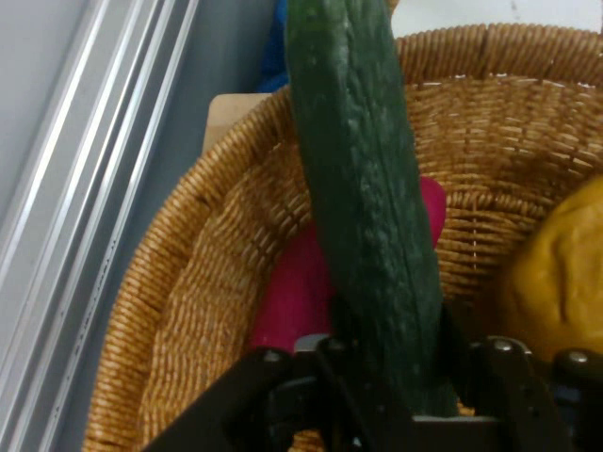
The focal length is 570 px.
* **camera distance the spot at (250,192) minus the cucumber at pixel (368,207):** 9.4 cm
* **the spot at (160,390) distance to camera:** 22.9 cm
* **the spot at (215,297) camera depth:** 24.9 cm
